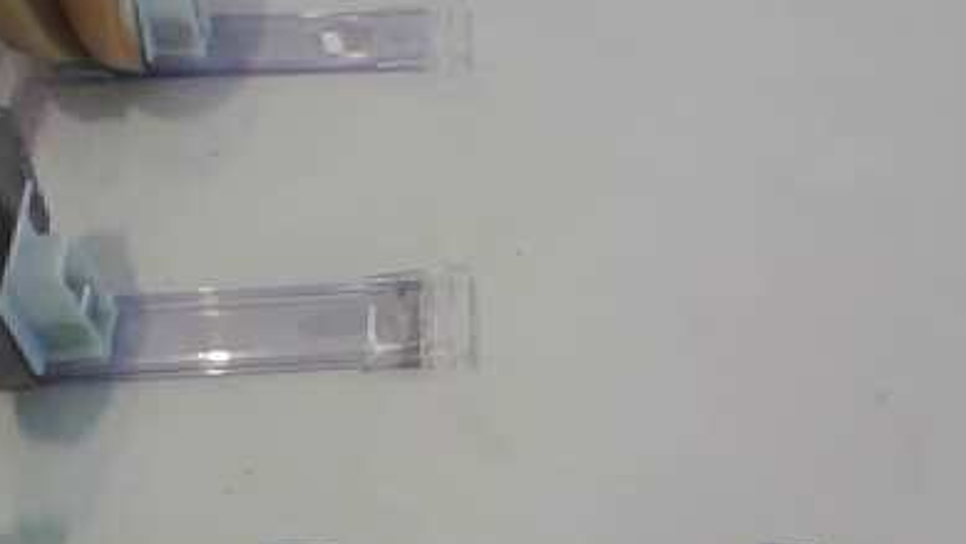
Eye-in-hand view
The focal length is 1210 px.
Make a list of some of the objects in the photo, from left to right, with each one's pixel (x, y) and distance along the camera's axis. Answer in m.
- clear plastic strip: [401, 38], 0.495 m
- clear plastic strip: [418, 319], 0.407 m

